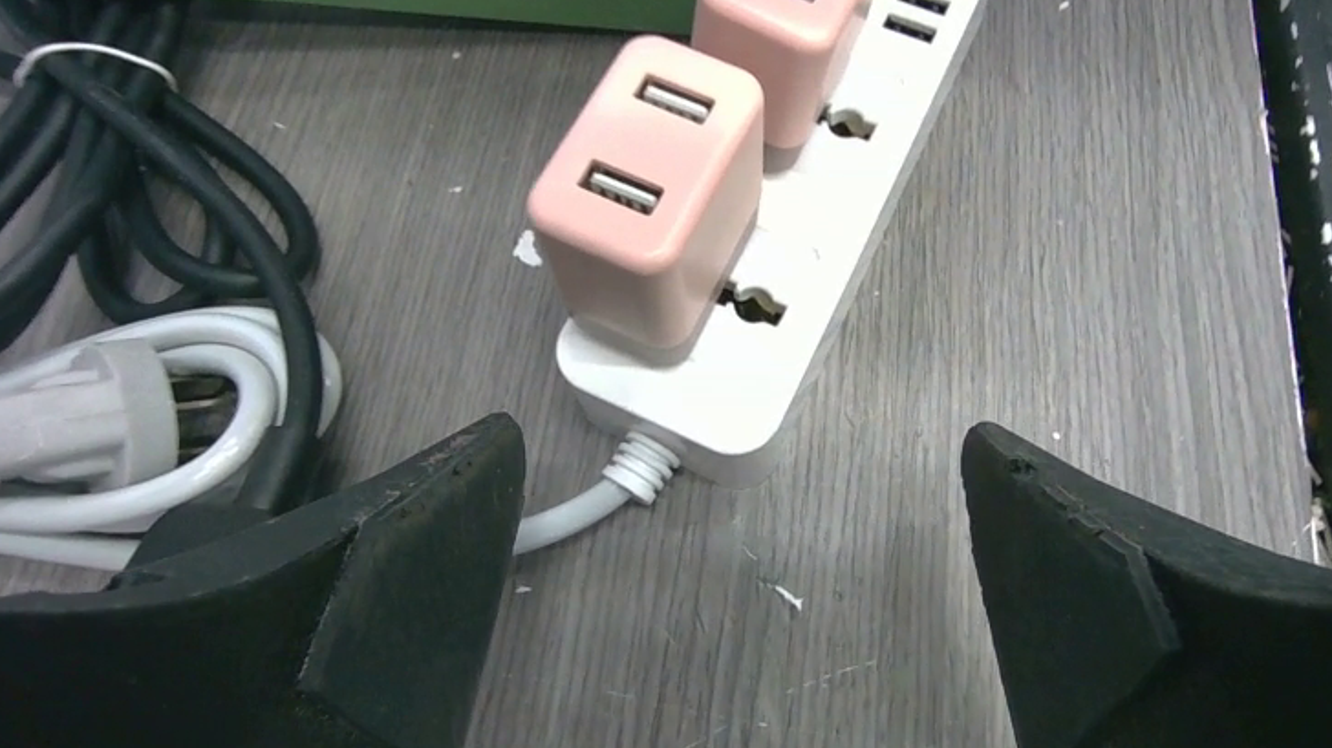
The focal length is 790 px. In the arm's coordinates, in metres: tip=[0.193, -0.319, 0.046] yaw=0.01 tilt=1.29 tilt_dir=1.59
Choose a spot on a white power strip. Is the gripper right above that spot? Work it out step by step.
White power strip: at (708, 403)
Going straight down, the gripper lands at: (742, 438)
Gap right in the picture ≈ -0.007 m
Gap up in the picture ≈ 0.006 m
Picture right, in the arm's axes = (cos(yaw), sin(yaw)) = (cos(0.01), sin(0.01)) = (1.000, 0.010)
Picture up, in the arm's axes = (-sin(yaw), cos(yaw)) = (-0.010, 1.000)
Move = gap right · picture right + gap up · picture up = -0.007 · (1.000, 0.010) + 0.006 · (-0.010, 1.000) = (-0.007, 0.006) m
New position = tip + move = (0.193, -0.319) + (-0.007, 0.006) = (0.186, -0.313) m
Length of the move = √((-0.007)² + 0.006²) = 0.009 m
Lined up (within 0.02 m)? 0.009 < 0.02, so yes
